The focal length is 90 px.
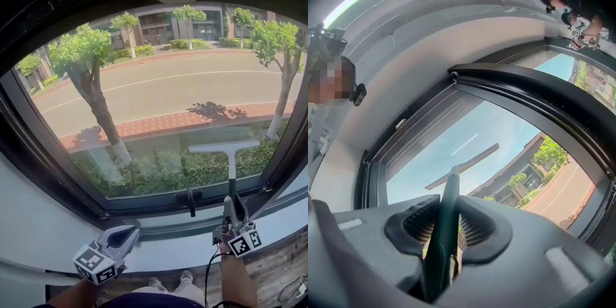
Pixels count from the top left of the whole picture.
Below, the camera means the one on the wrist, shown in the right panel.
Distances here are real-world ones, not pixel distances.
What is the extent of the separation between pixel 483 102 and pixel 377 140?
65.5cm

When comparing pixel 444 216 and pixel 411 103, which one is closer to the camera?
pixel 444 216

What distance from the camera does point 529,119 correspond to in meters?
0.23

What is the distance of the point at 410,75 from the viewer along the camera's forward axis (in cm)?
37.0

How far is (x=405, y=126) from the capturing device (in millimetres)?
440

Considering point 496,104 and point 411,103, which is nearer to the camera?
point 496,104

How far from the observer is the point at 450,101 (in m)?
0.51

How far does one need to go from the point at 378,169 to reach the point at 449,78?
73.0cm

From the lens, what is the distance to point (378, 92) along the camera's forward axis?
12.74 inches

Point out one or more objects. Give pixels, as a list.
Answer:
- squeegee (450,195)

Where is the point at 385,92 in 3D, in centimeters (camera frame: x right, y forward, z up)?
(-42.3, 34.8, 35.8)

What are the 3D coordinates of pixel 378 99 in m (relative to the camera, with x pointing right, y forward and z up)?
(-0.471, 0.344, 0.324)

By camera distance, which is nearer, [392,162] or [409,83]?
[409,83]

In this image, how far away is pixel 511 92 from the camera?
22.6 centimetres

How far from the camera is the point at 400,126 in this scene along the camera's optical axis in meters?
0.41

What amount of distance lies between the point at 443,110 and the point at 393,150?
1.436 feet

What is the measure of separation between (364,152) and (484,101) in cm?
87.0

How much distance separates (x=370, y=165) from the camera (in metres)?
0.42
